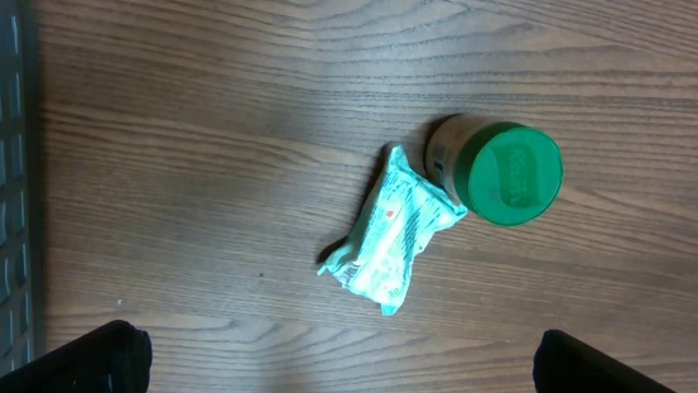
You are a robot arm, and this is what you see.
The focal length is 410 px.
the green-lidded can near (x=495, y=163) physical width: 0.060m
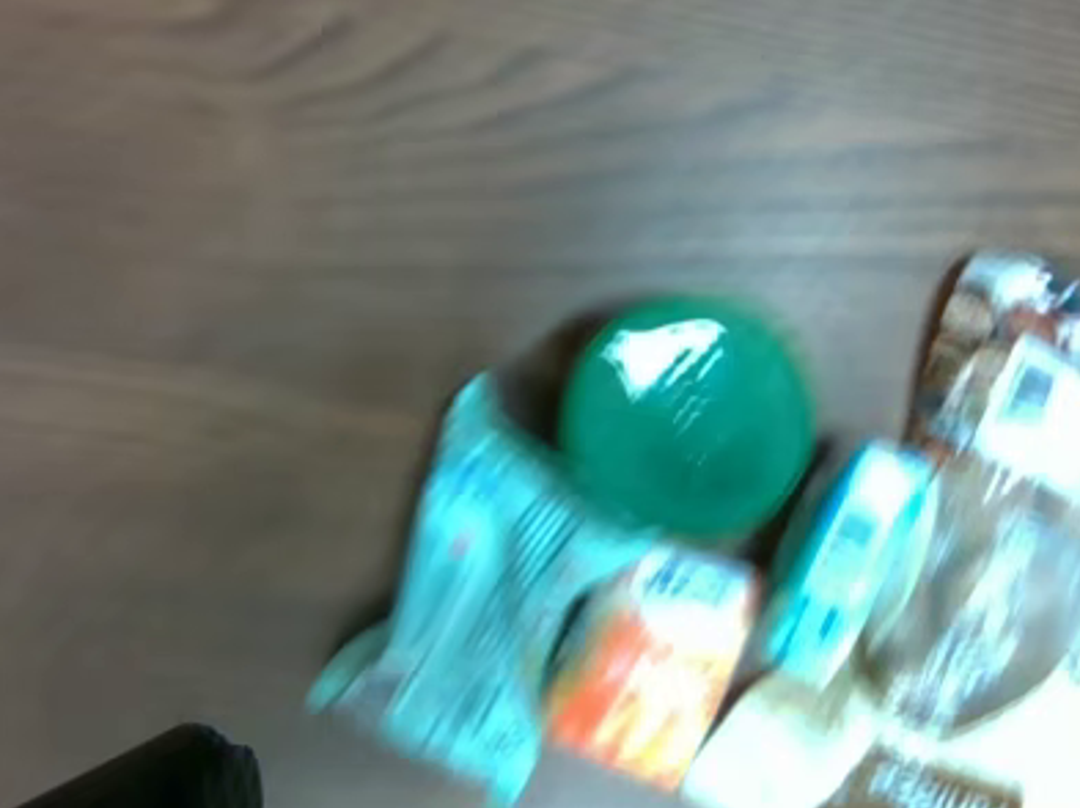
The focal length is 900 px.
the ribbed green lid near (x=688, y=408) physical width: 0.064m
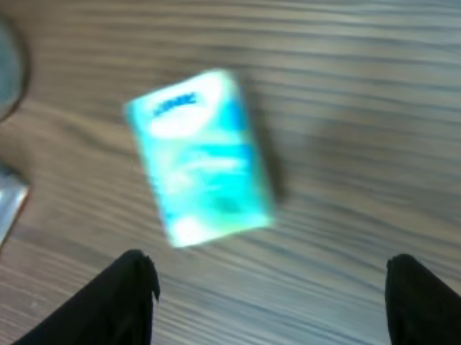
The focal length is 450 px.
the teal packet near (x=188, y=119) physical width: 0.052m
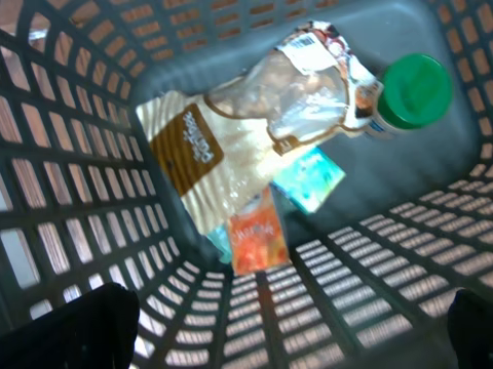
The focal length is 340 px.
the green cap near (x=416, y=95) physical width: 0.062m
